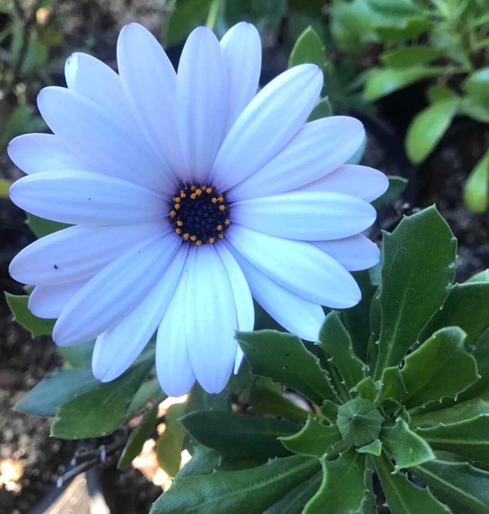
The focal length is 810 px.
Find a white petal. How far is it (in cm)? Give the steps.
Pixel: (201, 102)
Endpoints: (199, 182), (202, 26)
Size in the image = √((202 − 199)² + (182 − 26)²) = 156 px
Real size ≈ 2.6 cm
Depth = focal length × real size / size in the image = 810 × 2.6 / 156 = 13.5 cm
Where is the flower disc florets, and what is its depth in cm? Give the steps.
Pixel: (199, 214)
Endpoints: (181, 186), (216, 239)
Size in the image = √((216 − 181)² + (239 − 186)²) = 64 px
Real size ≈ 1.2 cm
Depth = focal length × real size / size in the image = 810 × 1.2 / 64 = 15.2 cm
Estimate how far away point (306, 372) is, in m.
0.146
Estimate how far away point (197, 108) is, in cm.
13.5
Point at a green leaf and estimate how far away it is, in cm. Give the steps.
Pixel: (413, 280)
Endpoints: (379, 376), (433, 206)
Size in the image = √((433 − 379)² + (376 − 206)²) = 178 px
Real size ≈ 3.2 cm
Depth = focal length × real size / size in the image = 810 × 3.2 / 178 = 14.6 cm
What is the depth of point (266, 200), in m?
0.143
